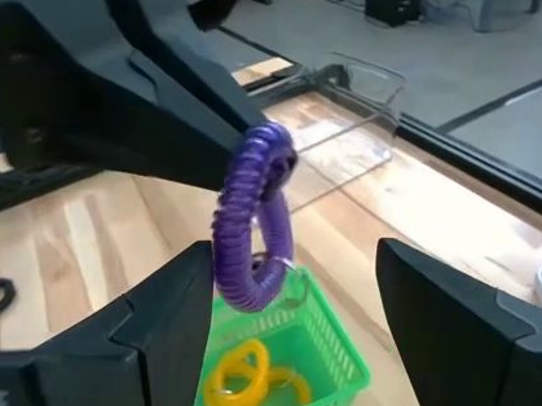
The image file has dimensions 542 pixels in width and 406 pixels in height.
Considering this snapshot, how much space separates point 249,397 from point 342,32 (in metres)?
3.61

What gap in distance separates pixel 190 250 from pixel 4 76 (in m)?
0.06

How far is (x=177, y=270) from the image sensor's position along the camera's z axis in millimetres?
84

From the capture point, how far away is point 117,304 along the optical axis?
0.07 m

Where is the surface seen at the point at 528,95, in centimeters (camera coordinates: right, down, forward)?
(147.2, -61.8, 239.6)

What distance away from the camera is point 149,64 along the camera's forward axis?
0.11 meters

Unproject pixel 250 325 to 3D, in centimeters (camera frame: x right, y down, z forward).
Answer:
(-1.8, 10.5, 36.7)

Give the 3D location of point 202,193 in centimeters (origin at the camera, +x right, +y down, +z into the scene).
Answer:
(-9.1, -1.3, 55.7)

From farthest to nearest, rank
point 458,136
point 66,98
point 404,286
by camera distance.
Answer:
point 458,136 > point 66,98 > point 404,286

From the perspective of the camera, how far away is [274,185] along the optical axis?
0.370 feet

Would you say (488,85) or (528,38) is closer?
(488,85)

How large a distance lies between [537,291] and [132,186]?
0.49 meters

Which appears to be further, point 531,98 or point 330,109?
point 531,98

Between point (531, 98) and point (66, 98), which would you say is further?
point (531, 98)

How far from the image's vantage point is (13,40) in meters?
0.10

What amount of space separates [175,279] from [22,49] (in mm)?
69

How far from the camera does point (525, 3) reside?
337.5cm

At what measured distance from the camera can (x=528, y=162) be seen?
76.55 inches

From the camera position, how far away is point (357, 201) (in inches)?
20.02

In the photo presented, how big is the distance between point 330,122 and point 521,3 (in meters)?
3.65

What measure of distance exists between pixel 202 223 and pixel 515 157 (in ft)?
6.34

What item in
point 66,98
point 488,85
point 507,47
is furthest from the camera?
point 507,47

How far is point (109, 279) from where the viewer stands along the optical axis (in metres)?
0.46
